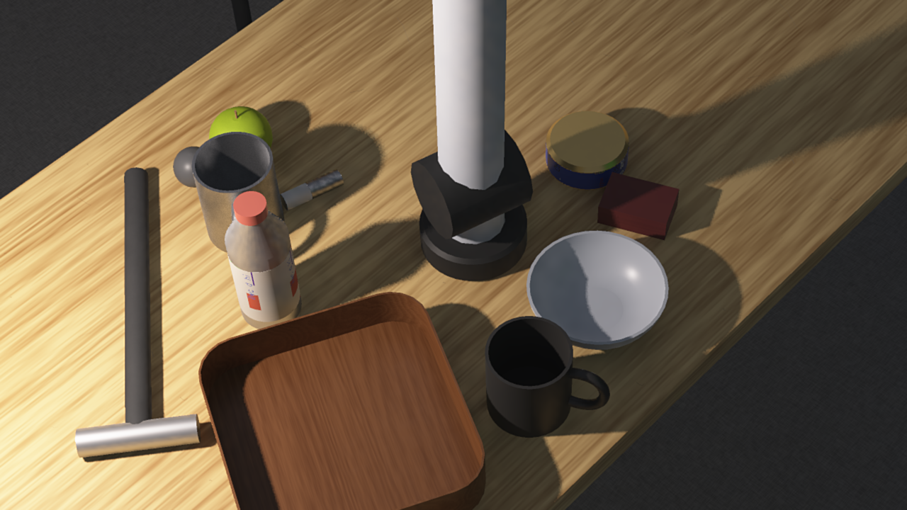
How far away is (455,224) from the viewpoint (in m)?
1.53

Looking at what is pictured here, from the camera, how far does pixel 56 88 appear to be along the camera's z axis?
9.730ft

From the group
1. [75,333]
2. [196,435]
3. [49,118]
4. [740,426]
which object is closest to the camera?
[196,435]

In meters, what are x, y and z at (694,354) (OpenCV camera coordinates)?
(0.228, 0.094, 1.547)

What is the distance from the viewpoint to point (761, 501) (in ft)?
7.88

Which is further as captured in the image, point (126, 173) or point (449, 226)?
point (126, 173)

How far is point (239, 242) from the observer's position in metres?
1.49

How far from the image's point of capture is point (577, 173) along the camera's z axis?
1652 millimetres

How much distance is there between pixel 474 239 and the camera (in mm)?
1587

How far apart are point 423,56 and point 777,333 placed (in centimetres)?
101.5

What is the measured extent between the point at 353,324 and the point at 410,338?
0.06 metres

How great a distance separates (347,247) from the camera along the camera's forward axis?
5.382 feet

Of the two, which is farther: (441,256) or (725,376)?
(725,376)

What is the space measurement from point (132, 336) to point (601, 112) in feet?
1.74

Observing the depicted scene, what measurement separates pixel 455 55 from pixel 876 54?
23.99 inches

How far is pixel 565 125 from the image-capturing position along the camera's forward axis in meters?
1.68

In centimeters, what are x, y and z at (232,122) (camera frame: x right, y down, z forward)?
(-22.6, -13.5, 166.8)
